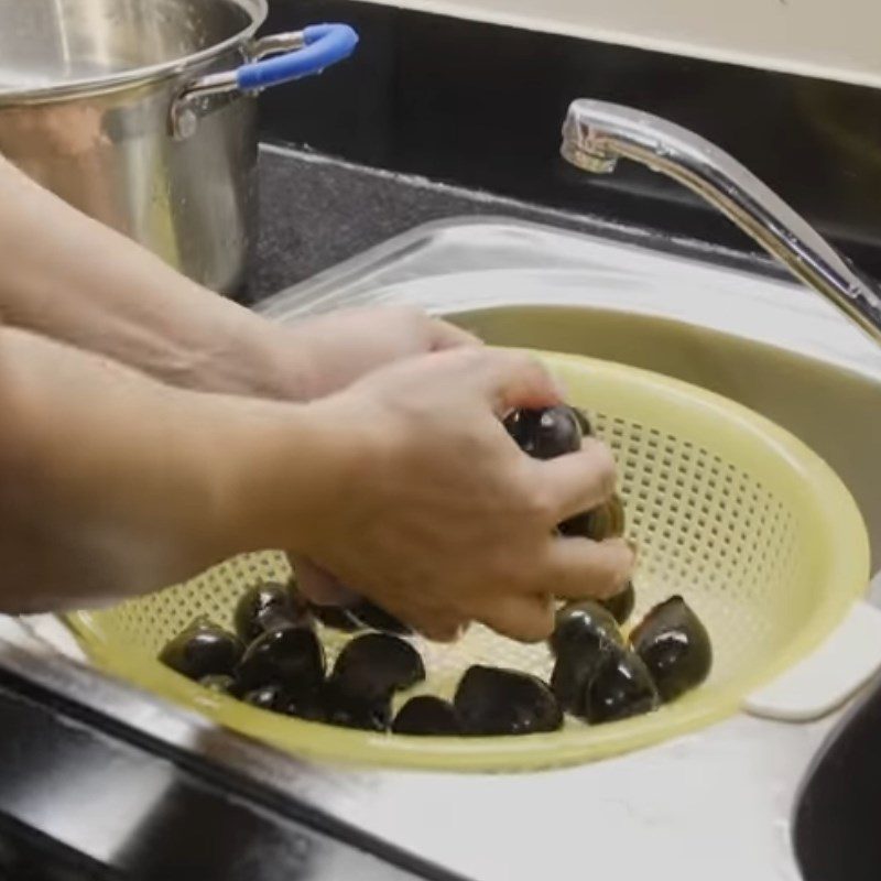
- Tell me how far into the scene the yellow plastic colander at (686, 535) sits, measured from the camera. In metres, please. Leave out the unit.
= 1.31
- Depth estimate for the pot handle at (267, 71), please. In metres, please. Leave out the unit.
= 1.32
